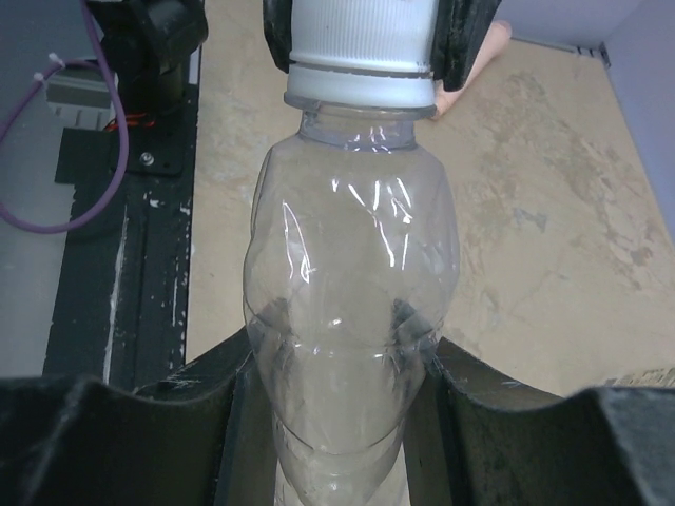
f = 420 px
Give the depth of the surface at (529, 60) relative to the camera. Use metres. Answer: 0.703 metres.
Does the surface at (335, 213) or the surface at (506, 181) sit farther from the camera? Answer: The surface at (506, 181).
How far are the surface at (335, 213) and the surface at (529, 60) from each other, in metres? Answer: 0.770 metres.
